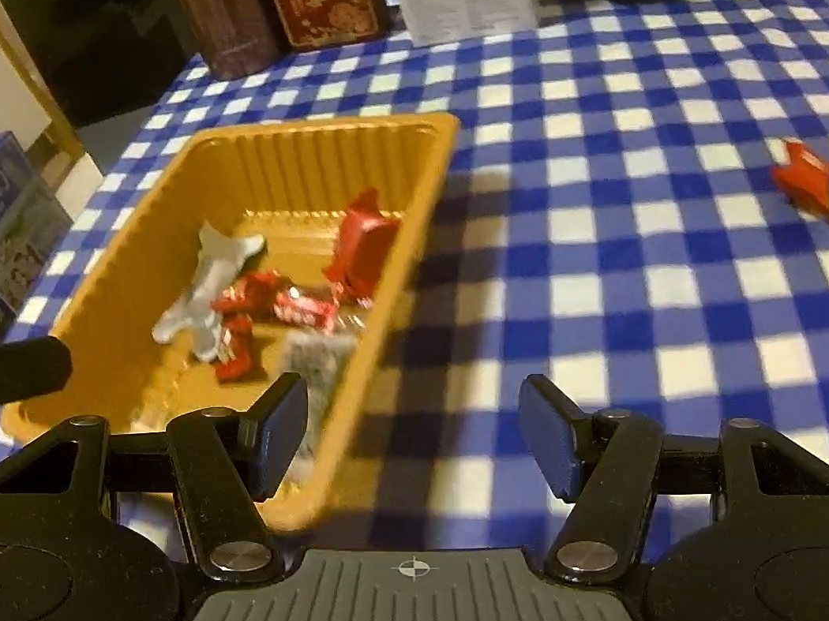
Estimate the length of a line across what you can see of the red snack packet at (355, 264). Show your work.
Real size: about 6.1 cm
Edges: (342, 299), (378, 205)
Apparent size = sqrt((378 - 342)^2 + (299 - 205)^2) = 101 px
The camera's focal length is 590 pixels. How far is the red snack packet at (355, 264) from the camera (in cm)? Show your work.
Distance from the camera = focal length * real size / apparent size = 590 * 6.1 / 101 = 35.6 cm
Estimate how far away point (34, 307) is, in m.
0.44
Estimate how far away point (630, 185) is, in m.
0.37
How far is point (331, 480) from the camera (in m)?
0.21
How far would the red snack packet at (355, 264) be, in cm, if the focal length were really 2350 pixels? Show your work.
Distance from the camera = focal length * real size / apparent size = 2350 * 6.1 / 101 = 141.9 cm
